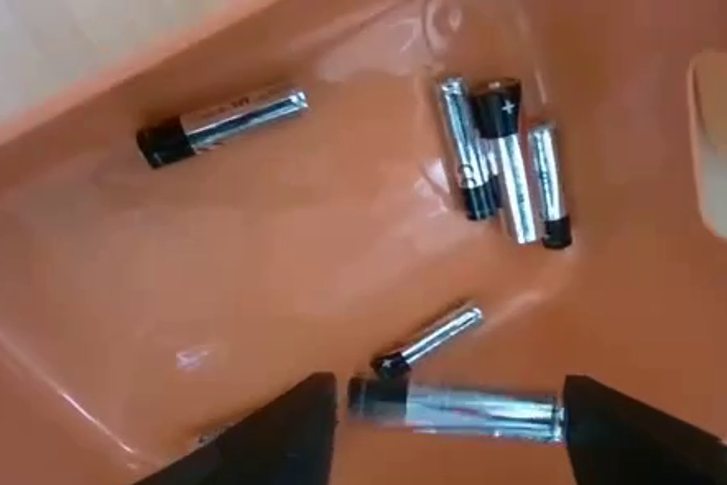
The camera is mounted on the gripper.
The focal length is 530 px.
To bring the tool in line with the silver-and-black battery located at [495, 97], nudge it right.
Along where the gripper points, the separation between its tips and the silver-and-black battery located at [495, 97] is 6 centimeters.
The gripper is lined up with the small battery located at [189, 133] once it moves 6 centimeters to the left and 5 centimeters up.
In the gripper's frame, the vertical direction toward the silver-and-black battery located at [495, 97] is up.
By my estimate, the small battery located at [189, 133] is 13 centimeters from the camera.
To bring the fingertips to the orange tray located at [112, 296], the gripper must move 9 centimeters to the left, 0 centimeters up and 5 centimeters forward.
